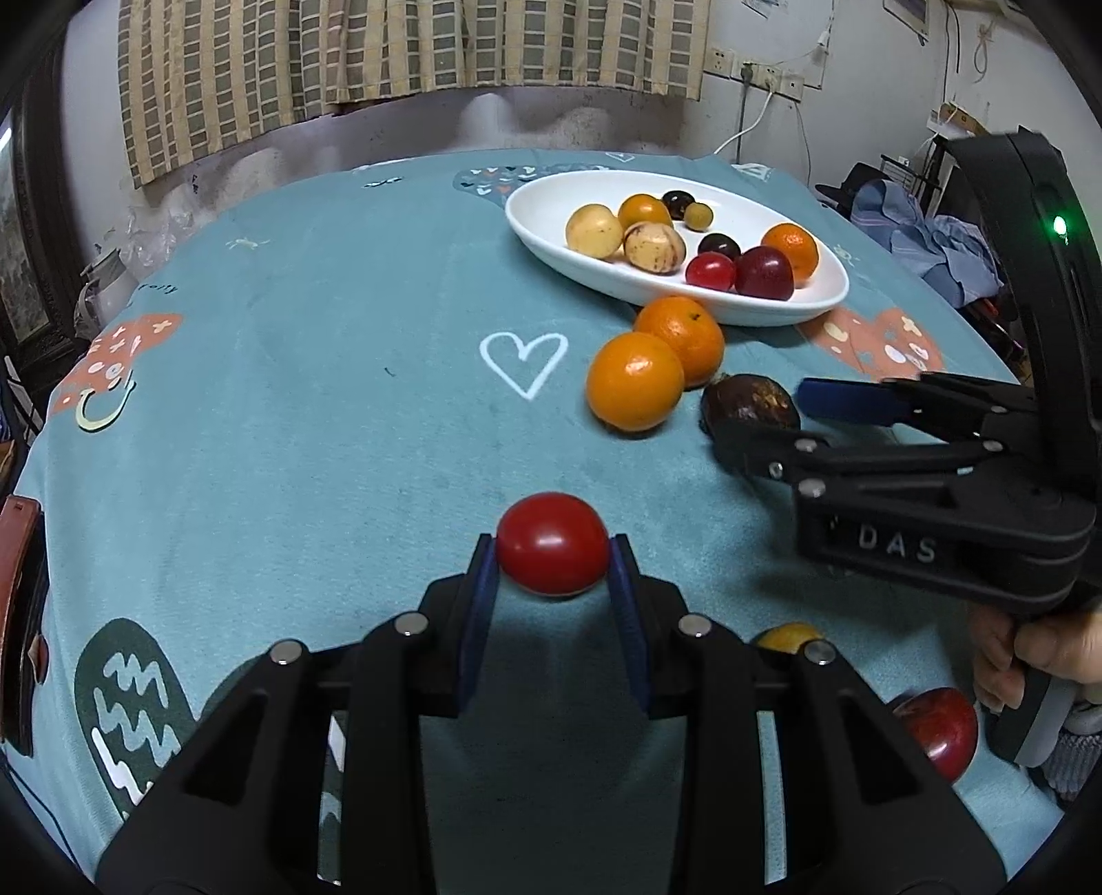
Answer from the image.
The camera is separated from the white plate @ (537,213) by 288 millimetres.
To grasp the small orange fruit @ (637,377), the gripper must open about 36 millimetres.
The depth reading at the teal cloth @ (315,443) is 161 millimetres.
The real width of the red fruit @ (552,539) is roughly 32 millimetres.
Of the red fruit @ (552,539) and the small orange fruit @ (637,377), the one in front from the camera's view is the red fruit.
